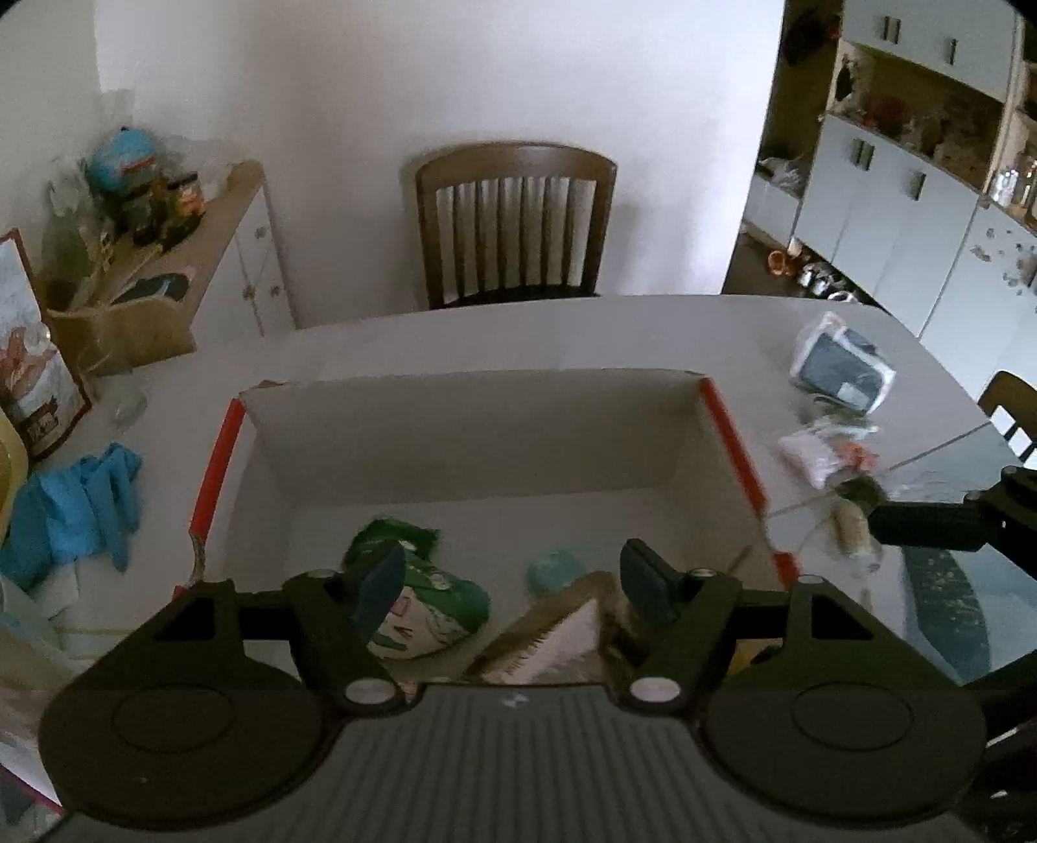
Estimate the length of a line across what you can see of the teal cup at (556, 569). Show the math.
Real size: about 3.4 cm
Edges: (527, 588), (576, 557)
Size in the image = sqrt((576 - 527)^2 + (588 - 557)^2) = 58 px
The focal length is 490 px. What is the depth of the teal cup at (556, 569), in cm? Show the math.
Depth = focal length * real size / size in the image = 490 * 3.4 / 58 = 28.7 cm
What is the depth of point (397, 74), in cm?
76.3
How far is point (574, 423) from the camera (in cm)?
28.5
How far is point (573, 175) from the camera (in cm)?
94.0
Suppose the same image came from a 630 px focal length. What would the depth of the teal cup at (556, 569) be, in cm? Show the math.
Depth = focal length * real size / size in the image = 630 * 3.4 / 58 = 36.9 cm
